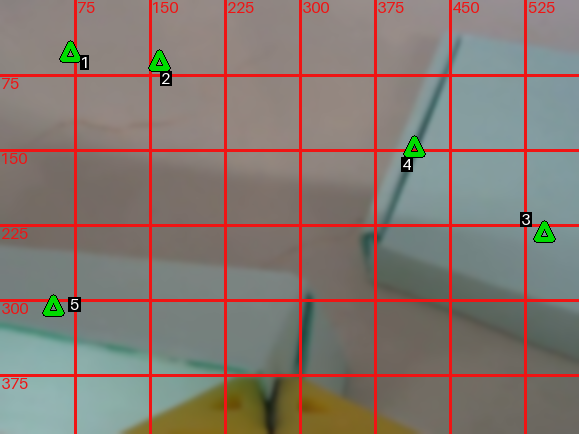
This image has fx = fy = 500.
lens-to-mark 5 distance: 10.4 cm
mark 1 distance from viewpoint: 31.0 cm
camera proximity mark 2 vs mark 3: mark 3
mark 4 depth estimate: 19.2 cm
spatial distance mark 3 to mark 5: 15.0 cm
